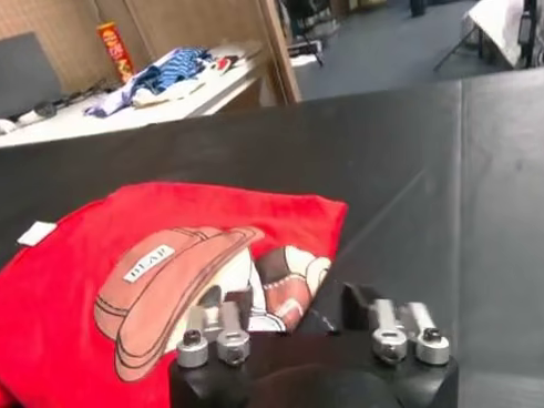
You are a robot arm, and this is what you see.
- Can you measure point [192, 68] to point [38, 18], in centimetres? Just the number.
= 111
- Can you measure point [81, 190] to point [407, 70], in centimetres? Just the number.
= 325
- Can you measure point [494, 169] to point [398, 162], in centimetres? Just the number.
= 8
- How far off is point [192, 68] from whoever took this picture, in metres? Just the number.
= 0.95
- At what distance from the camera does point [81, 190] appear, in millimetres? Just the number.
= 536
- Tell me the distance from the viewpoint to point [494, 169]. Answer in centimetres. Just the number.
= 29
